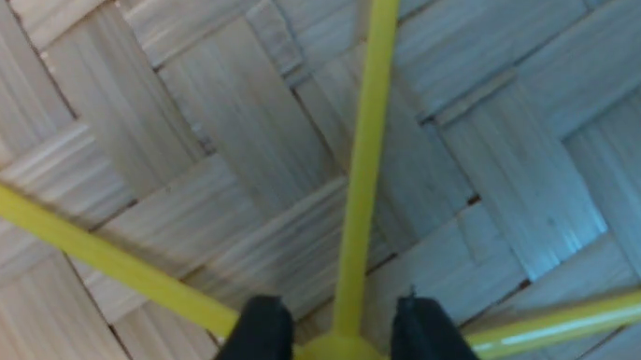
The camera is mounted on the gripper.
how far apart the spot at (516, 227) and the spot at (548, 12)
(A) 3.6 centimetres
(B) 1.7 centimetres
A

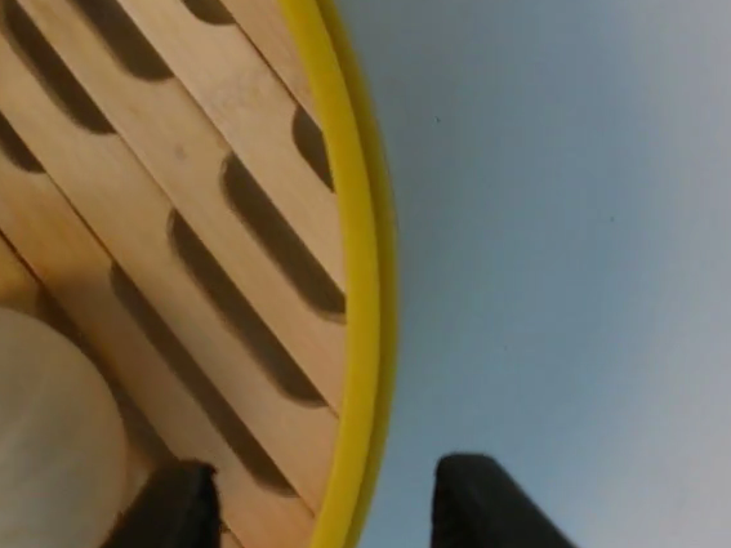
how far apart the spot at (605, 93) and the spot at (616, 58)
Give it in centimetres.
0.7 centimetres

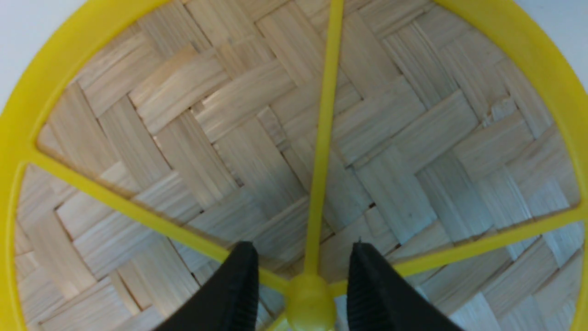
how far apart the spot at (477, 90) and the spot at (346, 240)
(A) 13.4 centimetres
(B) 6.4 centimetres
B

